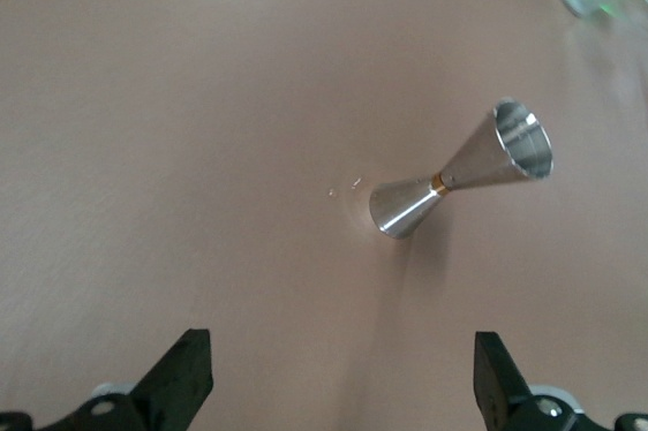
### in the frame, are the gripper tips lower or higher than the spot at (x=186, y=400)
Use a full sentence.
The gripper tips are higher in the frame.

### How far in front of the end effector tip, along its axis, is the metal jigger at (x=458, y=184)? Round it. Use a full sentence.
Ignoring sideways offset, the metal jigger at (x=458, y=184) is ahead of the fingertips along the tool axis by 10 cm.

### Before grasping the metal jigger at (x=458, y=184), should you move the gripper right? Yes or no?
yes

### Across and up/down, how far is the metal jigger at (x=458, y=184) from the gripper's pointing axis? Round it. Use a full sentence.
Aligning the claw with the metal jigger at (x=458, y=184) in the gripper's frame takes 6 cm right and 4 cm up.

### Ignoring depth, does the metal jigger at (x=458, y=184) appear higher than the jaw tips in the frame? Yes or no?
Yes.

